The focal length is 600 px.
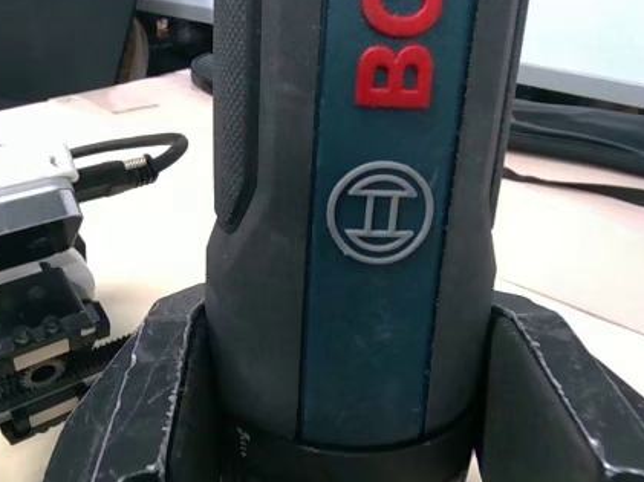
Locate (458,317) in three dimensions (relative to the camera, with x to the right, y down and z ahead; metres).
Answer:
(0.016, 0.009, 0.072)

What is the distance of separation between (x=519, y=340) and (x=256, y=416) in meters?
0.034

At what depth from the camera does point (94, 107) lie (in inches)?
27.18

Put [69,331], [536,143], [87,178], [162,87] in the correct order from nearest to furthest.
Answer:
[69,331], [87,178], [536,143], [162,87]

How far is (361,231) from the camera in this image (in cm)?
6.6

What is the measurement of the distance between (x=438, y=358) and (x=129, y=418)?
36 millimetres

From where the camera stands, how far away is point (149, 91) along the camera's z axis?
0.770 m

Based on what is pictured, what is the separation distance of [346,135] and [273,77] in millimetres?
10

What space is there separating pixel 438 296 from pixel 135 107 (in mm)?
692

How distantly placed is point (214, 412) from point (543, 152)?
58.2 centimetres

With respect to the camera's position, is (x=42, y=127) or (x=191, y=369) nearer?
(x=191, y=369)

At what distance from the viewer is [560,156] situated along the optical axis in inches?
23.42

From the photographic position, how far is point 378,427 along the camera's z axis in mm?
73

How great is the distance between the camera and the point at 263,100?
6.5cm

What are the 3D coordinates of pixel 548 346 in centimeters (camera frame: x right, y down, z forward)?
(2.7, 1.2, 7.2)

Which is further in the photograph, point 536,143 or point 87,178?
point 536,143

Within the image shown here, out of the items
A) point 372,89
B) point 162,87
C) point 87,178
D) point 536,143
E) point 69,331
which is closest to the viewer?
point 372,89

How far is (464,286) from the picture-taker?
7.1cm

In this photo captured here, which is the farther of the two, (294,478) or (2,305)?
(2,305)

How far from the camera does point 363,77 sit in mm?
62

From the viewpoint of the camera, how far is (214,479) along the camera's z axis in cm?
7.8

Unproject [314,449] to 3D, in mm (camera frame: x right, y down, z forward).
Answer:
(-1, 25, 74)

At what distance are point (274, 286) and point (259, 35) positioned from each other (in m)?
0.028
